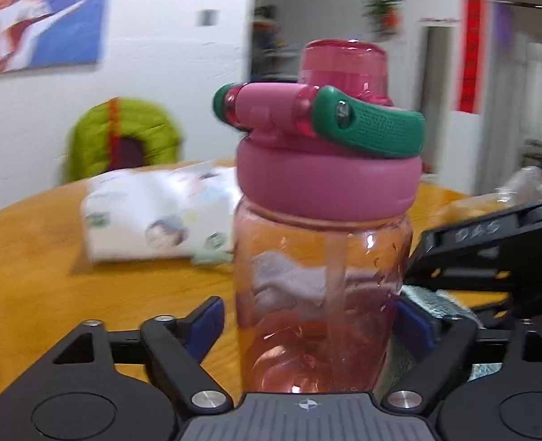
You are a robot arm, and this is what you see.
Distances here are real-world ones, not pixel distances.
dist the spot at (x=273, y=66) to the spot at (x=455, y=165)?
Around 2.36 meters
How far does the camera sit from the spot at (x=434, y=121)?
Around 2.53 meters
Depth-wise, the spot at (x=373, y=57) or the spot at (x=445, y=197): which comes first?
The spot at (x=373, y=57)
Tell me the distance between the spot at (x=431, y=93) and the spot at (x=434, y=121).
Around 0.25 meters
